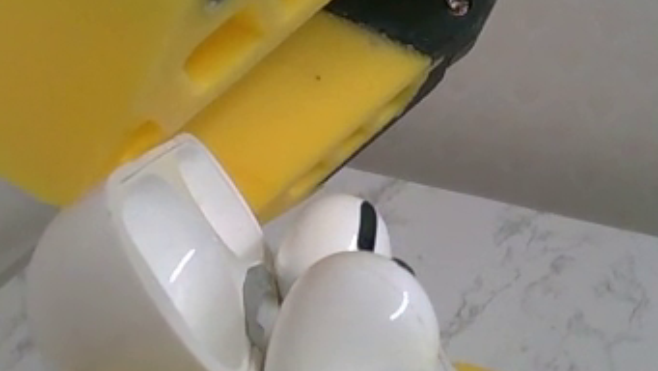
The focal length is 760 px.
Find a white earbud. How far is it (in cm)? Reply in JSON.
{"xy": [354, 339], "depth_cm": 6.1}
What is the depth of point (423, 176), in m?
0.775
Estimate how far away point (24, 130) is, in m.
0.083
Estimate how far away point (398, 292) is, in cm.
6.3
